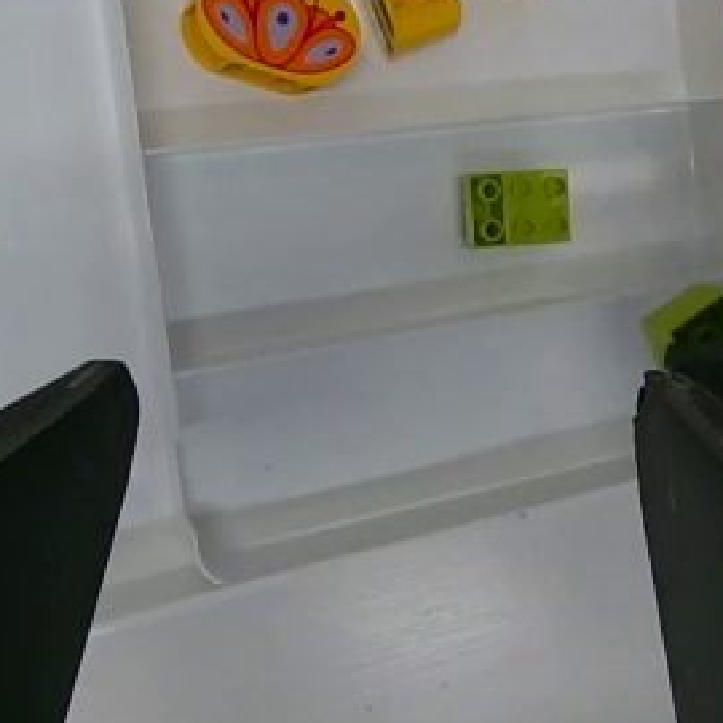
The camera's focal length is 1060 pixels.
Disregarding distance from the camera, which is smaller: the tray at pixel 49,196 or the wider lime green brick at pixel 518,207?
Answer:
wider lime green brick
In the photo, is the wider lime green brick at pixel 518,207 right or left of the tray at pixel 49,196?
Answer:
right
